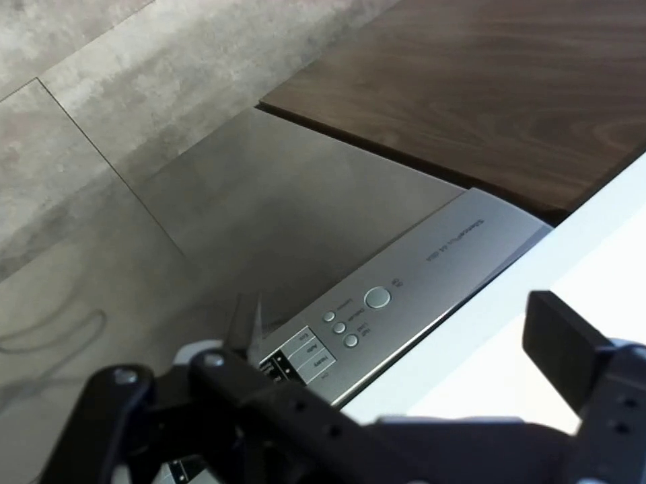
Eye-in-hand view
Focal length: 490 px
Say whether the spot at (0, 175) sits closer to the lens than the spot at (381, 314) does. no
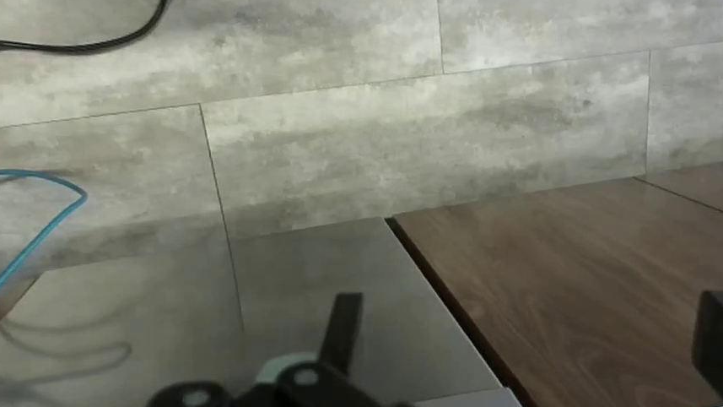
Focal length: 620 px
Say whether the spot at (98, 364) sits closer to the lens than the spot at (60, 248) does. yes
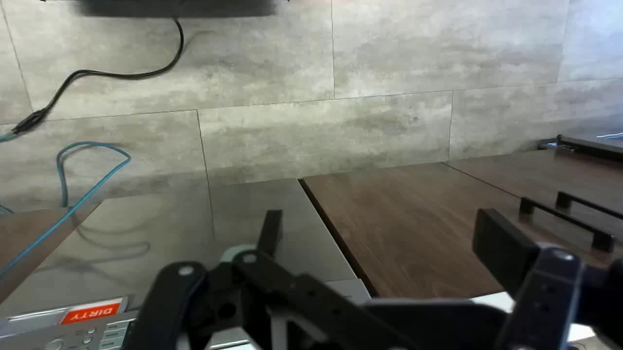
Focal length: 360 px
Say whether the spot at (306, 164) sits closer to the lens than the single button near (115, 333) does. no
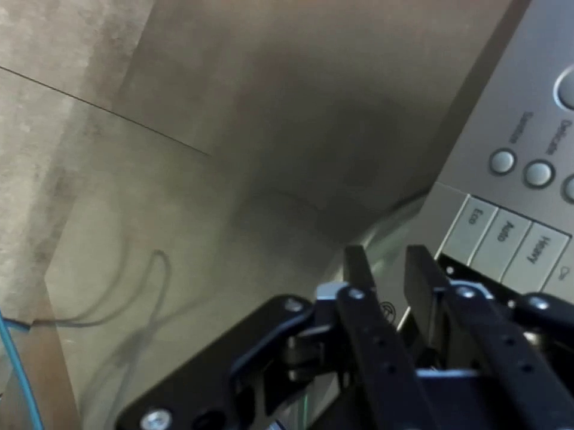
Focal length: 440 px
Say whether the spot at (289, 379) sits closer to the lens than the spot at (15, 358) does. yes
